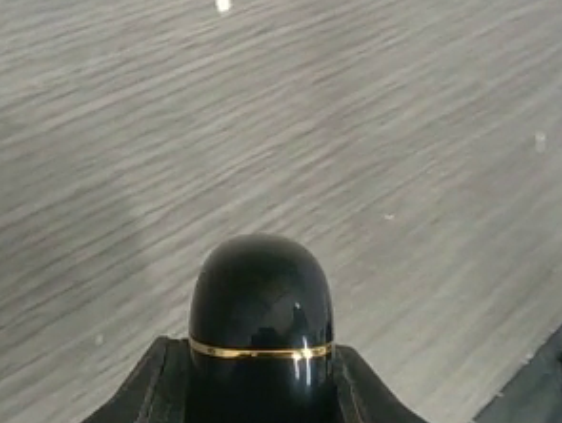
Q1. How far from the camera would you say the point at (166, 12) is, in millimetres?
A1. That's 185 millimetres.

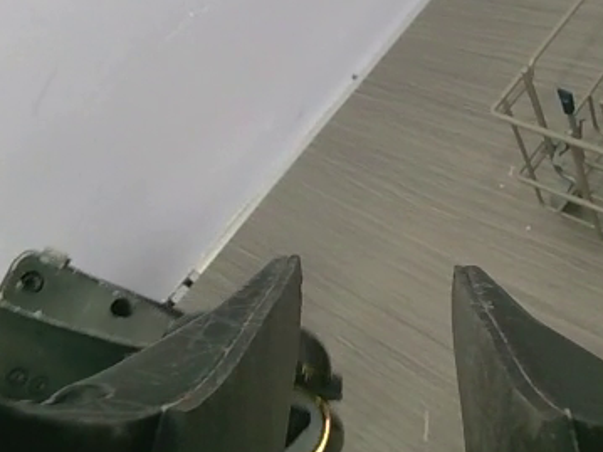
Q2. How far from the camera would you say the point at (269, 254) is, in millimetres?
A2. That's 682 millimetres.

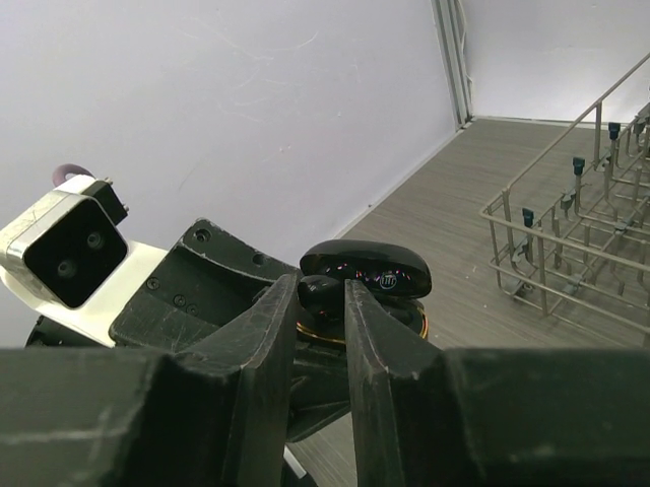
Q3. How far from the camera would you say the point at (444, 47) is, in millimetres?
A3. That's 796 millimetres.

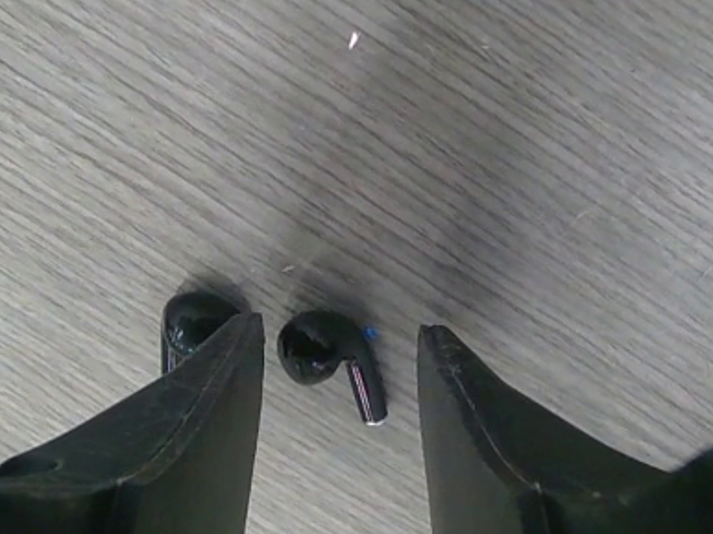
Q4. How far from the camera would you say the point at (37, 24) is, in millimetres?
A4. That's 144 millimetres.

